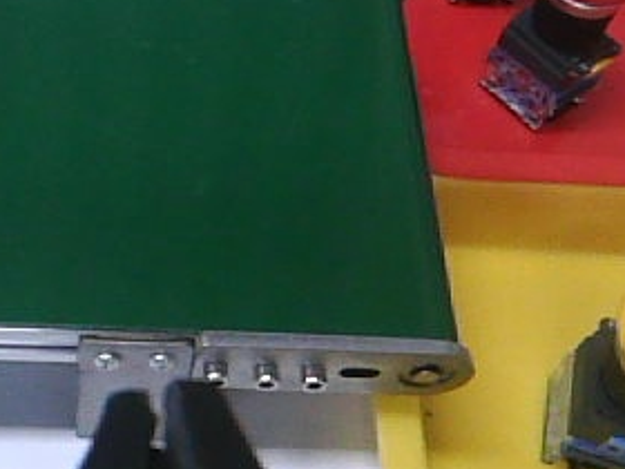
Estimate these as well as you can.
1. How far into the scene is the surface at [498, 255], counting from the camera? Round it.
17 in
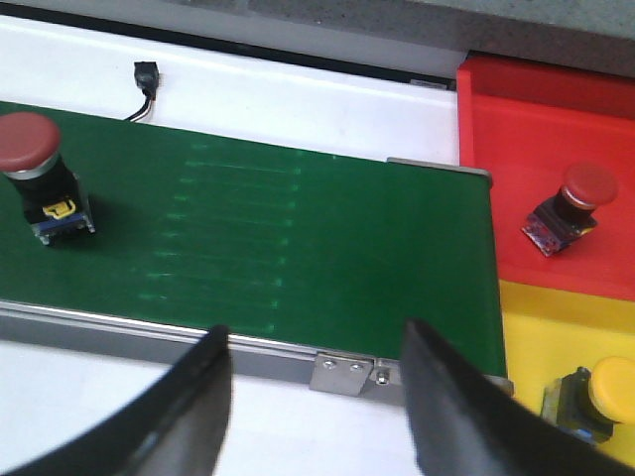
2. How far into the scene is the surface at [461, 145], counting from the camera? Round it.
17 in
